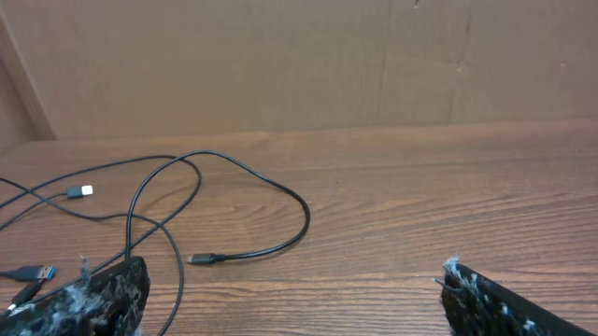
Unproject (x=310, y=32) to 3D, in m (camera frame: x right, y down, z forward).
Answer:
(0.019, -0.242, 0.537)

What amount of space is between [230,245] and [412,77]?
18.06 inches

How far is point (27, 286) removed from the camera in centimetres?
30.0

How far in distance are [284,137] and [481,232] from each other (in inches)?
14.42

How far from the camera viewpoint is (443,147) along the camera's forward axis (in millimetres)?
528

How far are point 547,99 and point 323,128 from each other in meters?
0.452

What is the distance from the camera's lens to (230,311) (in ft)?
0.898

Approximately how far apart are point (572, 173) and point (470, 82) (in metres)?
0.237

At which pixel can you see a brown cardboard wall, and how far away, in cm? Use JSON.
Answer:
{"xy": [281, 65], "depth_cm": 56.5}

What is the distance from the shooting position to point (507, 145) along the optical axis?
0.520 metres

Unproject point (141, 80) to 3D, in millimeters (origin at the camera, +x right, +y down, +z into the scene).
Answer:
(-302, -168, 575)

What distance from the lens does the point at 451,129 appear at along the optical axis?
0.588 metres

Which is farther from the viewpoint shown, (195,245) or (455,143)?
(455,143)

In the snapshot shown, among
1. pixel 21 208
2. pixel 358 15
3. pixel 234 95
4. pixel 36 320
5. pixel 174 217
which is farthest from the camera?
pixel 234 95

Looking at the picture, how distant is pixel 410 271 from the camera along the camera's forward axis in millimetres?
302

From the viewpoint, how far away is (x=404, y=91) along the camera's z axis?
59.3 centimetres

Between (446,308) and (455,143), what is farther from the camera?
(455,143)

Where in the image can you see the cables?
[243, 166]

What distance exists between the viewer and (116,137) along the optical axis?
626 millimetres
